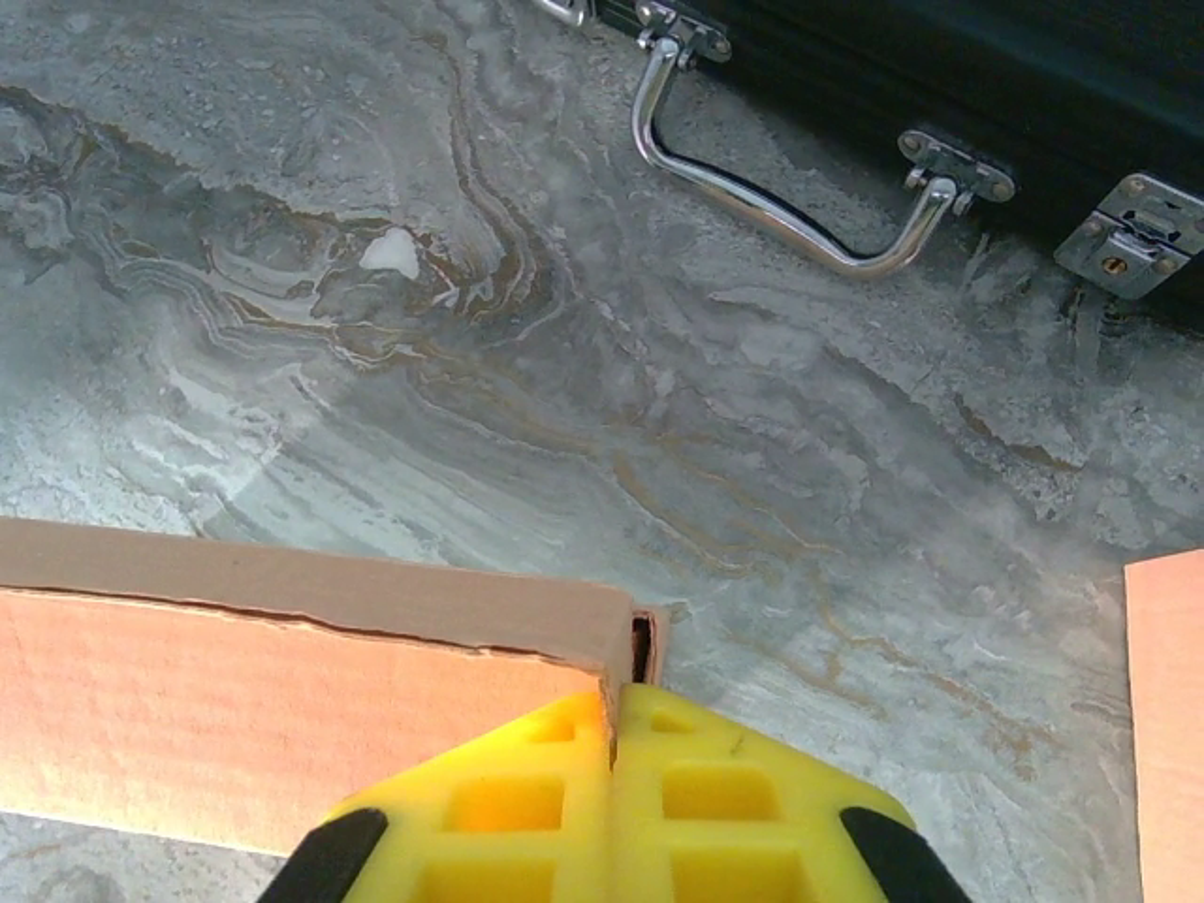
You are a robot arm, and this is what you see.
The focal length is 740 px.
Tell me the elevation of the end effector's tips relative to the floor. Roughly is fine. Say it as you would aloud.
five inches
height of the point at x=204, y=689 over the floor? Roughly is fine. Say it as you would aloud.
four inches
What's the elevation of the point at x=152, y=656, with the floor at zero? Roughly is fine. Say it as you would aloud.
five inches
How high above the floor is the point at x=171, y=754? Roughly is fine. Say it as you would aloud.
four inches
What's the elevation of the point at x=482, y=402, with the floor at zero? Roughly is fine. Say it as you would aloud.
zero inches
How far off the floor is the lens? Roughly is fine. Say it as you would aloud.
nine inches
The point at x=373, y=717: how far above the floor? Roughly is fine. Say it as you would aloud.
four inches
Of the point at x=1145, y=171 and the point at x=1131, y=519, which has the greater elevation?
the point at x=1145, y=171
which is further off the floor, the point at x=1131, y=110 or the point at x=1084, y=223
the point at x=1131, y=110
